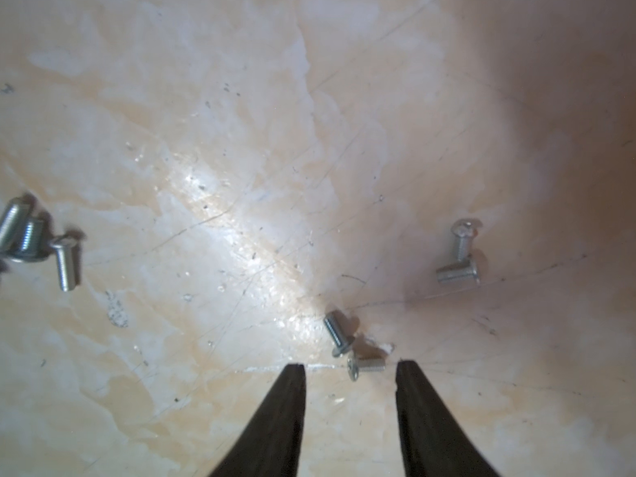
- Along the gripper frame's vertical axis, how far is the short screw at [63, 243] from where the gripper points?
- 4 cm up
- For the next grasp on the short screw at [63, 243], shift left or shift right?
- left
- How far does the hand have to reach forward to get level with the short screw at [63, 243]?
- 3 cm
